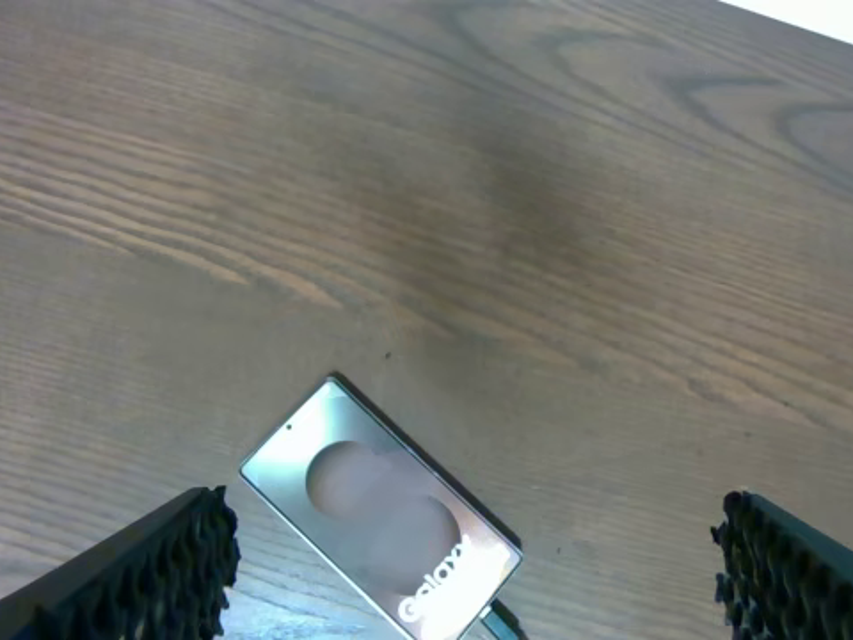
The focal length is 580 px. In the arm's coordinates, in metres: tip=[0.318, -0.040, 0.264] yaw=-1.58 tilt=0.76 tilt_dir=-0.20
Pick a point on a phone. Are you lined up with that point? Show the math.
Phone: pixel (397, 525)
Going straight down, the gripper lands at: (407, 500)
Error right in the picture ≈ -0.006 m
Error up in the picture ≈ -0.014 m
Picture right, in the arm's axes = (cos(yaw), sin(yaw)) = (cos(-1.58), sin(-1.58)) = (-0.009, -1.000)
Picture up, in the arm's axes = (-sin(yaw), cos(yaw)) = (1.000, -0.009)
Move = error right · picture right + error up · picture up = -0.006 · (-0.009, -1.000) + (-0.014) · (1.000, -0.009) = (-0.014, 0.006) m
New position = tip + move = (0.318, -0.040) + (-0.014, 0.006) = (0.304, -0.034) m
Distance to move = √((-0.014)² + 0.006²) = 0.015 m
Lined up (within 0.02 m)? 0.015 < 0.02, so yes
